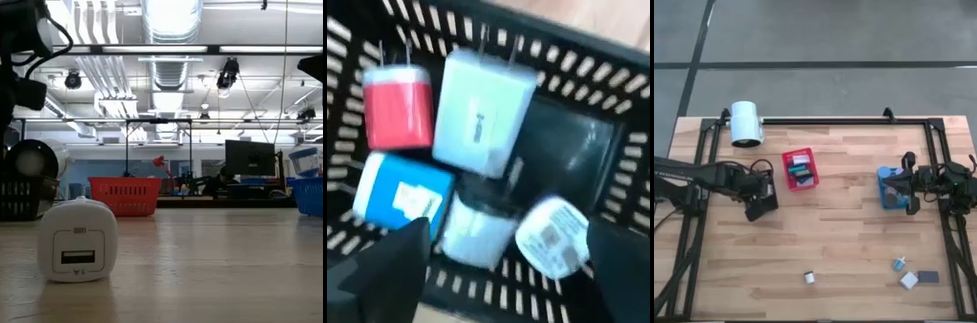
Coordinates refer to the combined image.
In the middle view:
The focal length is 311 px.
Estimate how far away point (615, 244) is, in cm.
8.8
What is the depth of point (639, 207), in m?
0.13
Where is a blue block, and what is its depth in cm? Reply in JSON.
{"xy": [401, 195], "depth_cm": 13.1}
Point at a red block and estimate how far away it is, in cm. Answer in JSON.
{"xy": [401, 111], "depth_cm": 13.1}
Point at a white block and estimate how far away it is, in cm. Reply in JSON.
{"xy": [482, 113], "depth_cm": 12.6}
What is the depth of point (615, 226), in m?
0.10
